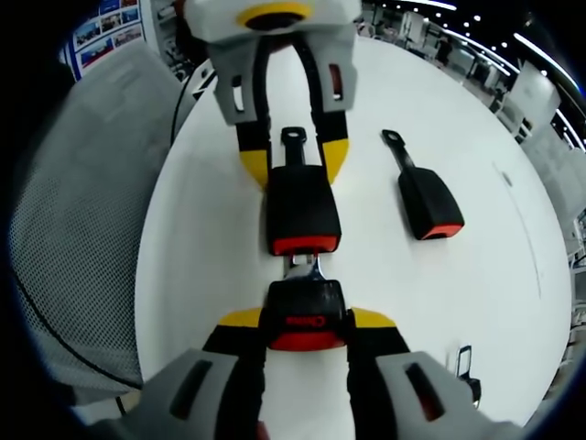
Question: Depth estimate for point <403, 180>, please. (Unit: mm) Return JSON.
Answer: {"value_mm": 166}

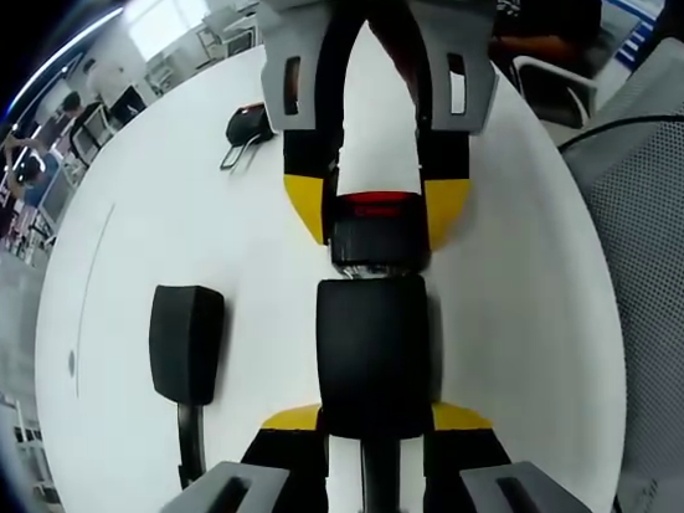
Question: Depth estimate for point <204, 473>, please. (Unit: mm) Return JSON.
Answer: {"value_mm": 113}

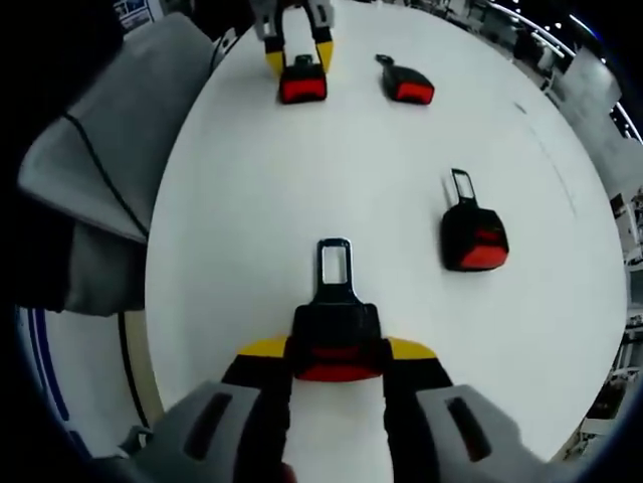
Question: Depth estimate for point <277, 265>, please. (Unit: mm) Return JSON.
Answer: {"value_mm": 144}

